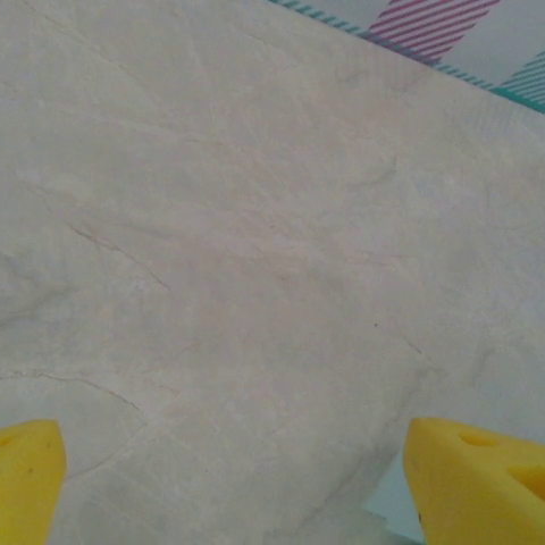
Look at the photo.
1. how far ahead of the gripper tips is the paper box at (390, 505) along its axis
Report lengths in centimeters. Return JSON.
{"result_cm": 7.0}
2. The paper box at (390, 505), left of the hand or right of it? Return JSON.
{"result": "right"}
